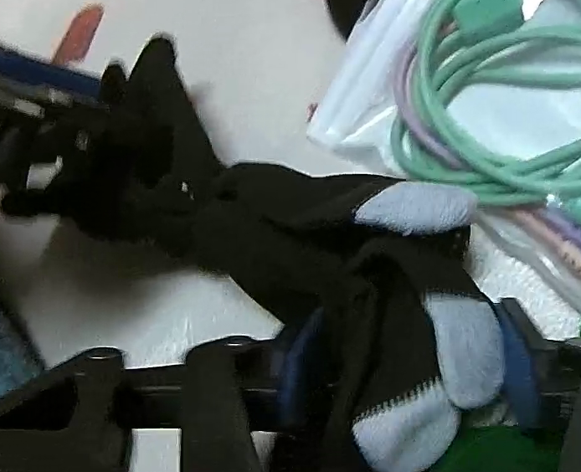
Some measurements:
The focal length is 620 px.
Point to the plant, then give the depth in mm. not in view
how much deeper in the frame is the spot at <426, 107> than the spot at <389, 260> approx. 38 mm
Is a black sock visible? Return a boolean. true
